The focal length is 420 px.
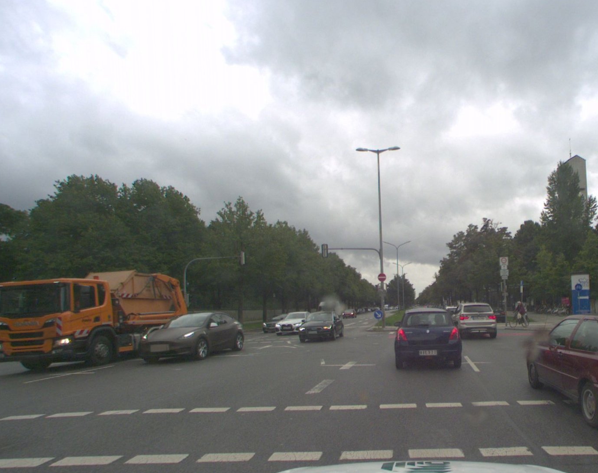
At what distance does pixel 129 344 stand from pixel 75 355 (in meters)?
2.57

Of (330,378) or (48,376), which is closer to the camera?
(330,378)

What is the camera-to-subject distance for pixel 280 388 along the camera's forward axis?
26.9 feet

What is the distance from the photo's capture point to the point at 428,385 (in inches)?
294

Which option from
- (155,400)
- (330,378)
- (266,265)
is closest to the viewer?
(155,400)

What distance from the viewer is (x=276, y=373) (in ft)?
33.8

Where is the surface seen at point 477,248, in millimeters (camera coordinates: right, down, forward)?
(21352, 1055, 47450)

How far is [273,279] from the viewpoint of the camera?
44.4 metres

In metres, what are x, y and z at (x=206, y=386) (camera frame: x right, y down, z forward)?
(-1.79, 3.03, 8.96)

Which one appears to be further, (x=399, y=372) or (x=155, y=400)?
(x=399, y=372)

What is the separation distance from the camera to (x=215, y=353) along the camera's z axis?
17127 millimetres

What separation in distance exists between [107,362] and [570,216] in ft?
185

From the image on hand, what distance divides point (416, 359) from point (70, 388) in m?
7.70

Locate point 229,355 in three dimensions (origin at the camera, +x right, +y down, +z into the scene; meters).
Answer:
(-2.39, 4.31, 16.04)

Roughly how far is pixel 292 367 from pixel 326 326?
8.49 metres

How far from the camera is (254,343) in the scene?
21999 mm

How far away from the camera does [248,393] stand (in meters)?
7.81

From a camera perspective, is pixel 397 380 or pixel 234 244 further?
pixel 234 244

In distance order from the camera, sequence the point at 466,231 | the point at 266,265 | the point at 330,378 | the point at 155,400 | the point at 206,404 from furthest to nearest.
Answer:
1. the point at 466,231
2. the point at 266,265
3. the point at 330,378
4. the point at 155,400
5. the point at 206,404

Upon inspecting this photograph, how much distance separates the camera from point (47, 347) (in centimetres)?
1502

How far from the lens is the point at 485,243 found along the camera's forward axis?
44.9 meters

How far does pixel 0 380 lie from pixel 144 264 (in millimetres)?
30427

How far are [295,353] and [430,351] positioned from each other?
21.5ft
